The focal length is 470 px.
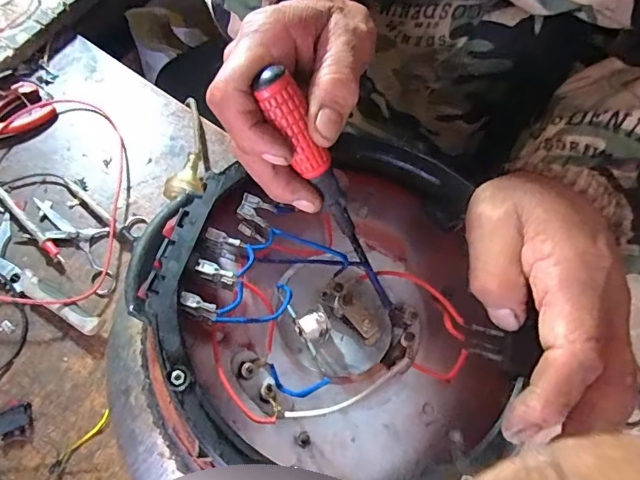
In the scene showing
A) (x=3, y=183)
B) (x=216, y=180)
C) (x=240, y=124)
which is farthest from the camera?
(x=3, y=183)

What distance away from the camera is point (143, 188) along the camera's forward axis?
487 millimetres

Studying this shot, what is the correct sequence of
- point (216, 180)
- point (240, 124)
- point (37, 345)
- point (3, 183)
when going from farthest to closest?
point (3, 183) → point (37, 345) → point (216, 180) → point (240, 124)

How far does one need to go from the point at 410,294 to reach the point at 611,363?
11.7cm

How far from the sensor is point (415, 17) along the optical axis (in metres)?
0.367

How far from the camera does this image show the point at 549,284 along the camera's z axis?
23.2cm

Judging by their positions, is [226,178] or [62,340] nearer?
[226,178]

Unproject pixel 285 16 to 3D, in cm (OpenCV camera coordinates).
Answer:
(-1.8, -10.9, 22.4)

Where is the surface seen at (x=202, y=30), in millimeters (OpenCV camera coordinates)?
(-269, -472, 1013)

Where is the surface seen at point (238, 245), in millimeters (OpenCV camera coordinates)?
(-49, 3, 268)

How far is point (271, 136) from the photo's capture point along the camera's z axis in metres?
0.220

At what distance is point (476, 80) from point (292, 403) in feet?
0.906

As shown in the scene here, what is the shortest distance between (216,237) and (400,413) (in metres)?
0.145

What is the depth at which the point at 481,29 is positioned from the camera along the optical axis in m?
0.354

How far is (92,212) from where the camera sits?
466 mm

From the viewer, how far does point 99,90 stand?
52.2cm

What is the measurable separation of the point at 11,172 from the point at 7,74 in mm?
123

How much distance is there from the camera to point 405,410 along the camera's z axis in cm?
28.0

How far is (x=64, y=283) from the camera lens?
1.415ft

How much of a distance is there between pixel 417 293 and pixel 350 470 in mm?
113

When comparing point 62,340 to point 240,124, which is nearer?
point 240,124

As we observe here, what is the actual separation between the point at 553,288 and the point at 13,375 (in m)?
0.429

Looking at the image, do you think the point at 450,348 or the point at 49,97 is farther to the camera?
the point at 49,97
